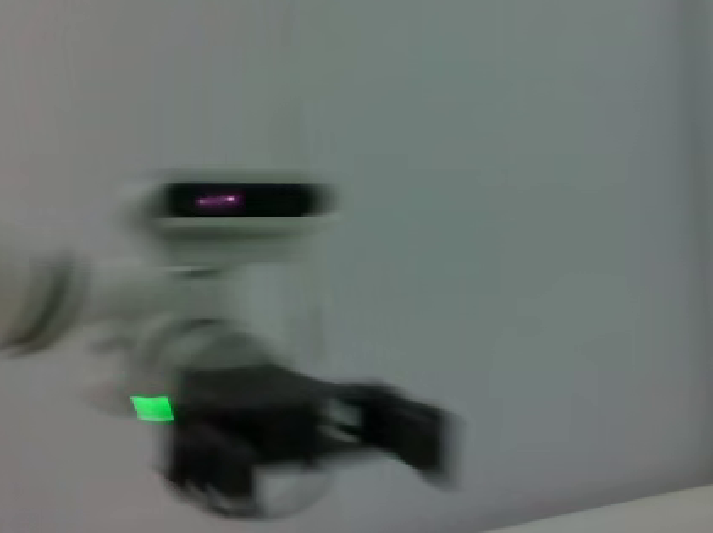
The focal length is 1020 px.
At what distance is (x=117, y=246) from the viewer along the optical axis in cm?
75.3

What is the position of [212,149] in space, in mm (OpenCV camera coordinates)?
(-106, -87, 765)

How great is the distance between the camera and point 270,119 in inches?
30.44

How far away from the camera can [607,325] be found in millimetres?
849

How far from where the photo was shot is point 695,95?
81.2cm

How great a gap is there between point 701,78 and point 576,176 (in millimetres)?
125

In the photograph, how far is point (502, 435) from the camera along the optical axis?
83.7 cm

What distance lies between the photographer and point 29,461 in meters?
0.75

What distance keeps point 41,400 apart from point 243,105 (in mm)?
255

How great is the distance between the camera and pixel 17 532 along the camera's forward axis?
2.466 ft

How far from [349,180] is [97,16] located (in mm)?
216

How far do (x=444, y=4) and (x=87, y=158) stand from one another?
294 mm

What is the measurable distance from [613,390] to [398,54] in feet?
1.09

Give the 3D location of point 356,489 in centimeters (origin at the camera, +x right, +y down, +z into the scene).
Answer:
(0.0, 17.5, 81.1)

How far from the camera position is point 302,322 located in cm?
79.1

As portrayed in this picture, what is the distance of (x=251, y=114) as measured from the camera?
2.524 feet

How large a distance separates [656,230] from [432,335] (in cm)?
21.1

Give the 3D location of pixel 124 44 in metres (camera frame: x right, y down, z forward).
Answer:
(-0.166, -0.159, 0.747)
